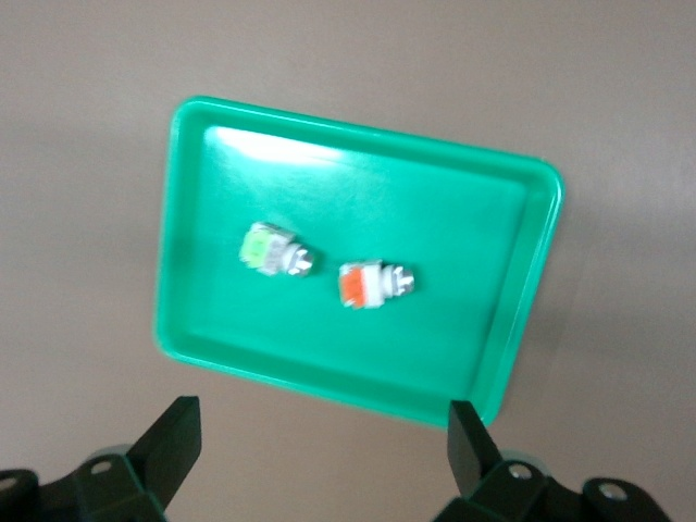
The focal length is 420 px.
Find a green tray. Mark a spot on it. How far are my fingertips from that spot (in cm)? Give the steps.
Where the fingertips would meet: at (325, 425), depth ≈ 16.4 cm
Green tray: at (464, 214), depth ≈ 37.5 cm
Forward = object depth - fingertip depth = 37.5 - 16.4 = 21.1 cm
Right of the fingertips ≈ 11.1 cm
Down from the fingertips ≈ -10.8 cm
Distance = √(forward² + right² + down²) = √(21.1² + 11.1² + (-10.8)²) = 26.2 cm
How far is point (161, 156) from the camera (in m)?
0.399
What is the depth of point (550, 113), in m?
0.348
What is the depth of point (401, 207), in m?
0.381
